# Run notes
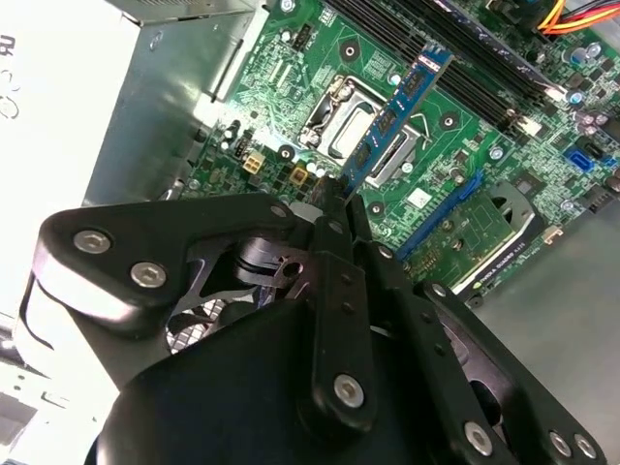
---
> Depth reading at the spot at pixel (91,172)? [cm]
About 11.8 cm.
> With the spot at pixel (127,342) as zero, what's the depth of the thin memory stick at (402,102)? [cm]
It's 7.4 cm farther away.
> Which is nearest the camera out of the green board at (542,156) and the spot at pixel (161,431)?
I'd say the spot at pixel (161,431).
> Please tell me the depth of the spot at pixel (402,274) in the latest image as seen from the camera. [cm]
Looks like 12.2 cm.
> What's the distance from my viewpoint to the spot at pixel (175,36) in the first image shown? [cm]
It's about 12.2 cm away.
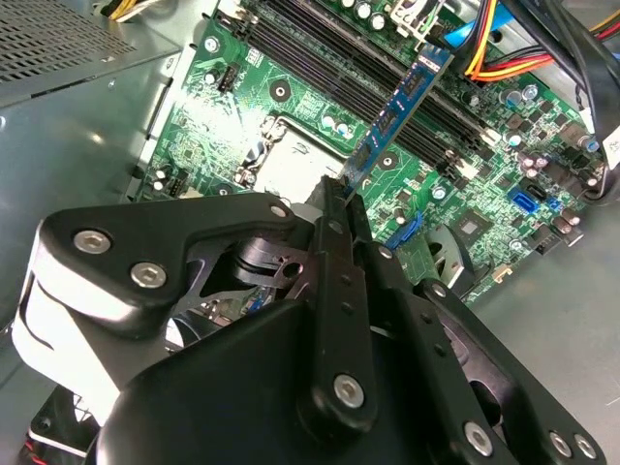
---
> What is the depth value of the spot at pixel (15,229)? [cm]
Estimated at 14.3 cm.
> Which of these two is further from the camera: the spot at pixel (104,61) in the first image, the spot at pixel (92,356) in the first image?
The spot at pixel (104,61) in the first image is the farther one.
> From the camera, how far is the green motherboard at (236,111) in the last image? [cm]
Roughly 22.3 cm from the viewpoint.
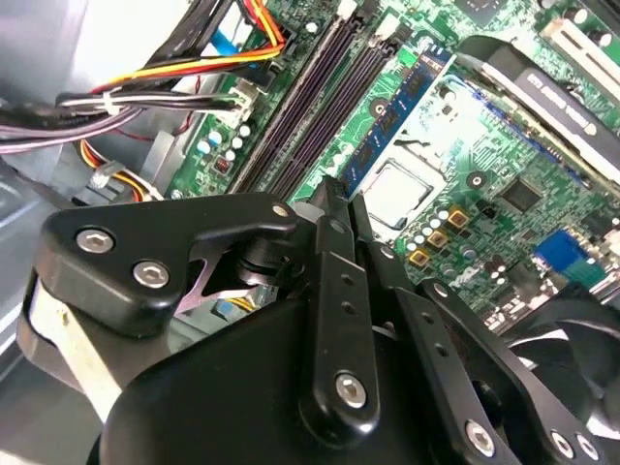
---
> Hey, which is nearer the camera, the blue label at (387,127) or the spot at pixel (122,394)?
The spot at pixel (122,394) is closest.
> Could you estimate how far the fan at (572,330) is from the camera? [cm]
The fan at (572,330) sits about 19.8 cm away.
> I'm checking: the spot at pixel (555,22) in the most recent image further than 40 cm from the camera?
No.
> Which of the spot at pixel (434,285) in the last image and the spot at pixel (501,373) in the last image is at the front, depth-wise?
The spot at pixel (501,373) in the last image, by the look of it.
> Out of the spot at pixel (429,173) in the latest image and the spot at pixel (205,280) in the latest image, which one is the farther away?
The spot at pixel (429,173) in the latest image is farther.
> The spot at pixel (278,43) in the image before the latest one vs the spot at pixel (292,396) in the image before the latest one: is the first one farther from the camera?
Yes.
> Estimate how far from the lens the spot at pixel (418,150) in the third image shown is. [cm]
It's about 22.4 cm away.
